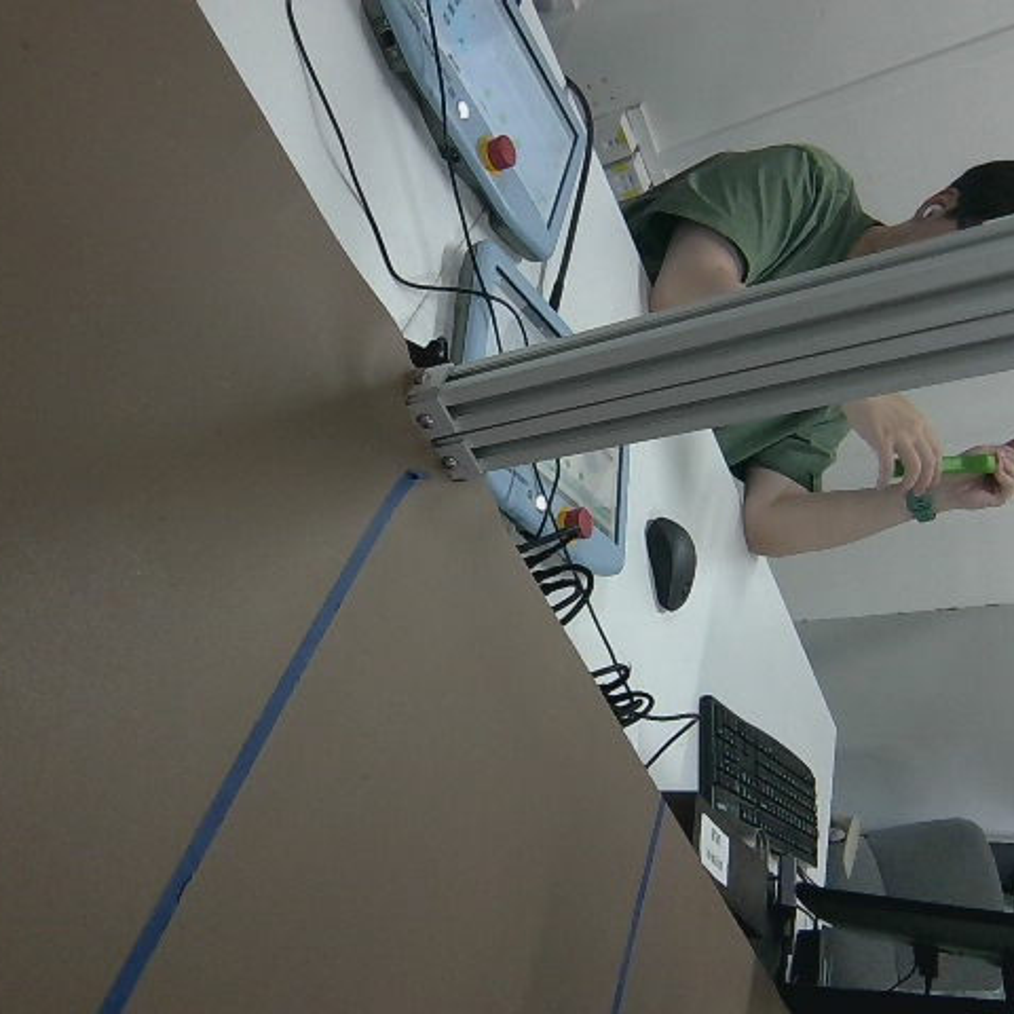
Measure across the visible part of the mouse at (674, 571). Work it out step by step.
True size ≈ 10.1 cm
Edges: (665, 519), (681, 604)
Size in pixels = √((681 − 665)² + (604 − 519)²) = 86 px
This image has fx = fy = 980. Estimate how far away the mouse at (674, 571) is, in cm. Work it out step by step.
Distance = focal length × true size / size in pixels = 980 × 10.1 / 86 = 115.1 cm
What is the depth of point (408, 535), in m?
0.564
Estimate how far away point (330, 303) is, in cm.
53.3
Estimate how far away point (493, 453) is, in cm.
58.2
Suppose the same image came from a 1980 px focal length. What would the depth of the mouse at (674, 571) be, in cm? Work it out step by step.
Distance = focal length × true size / size in pixels = 1980 × 10.1 / 86 = 232.5 cm
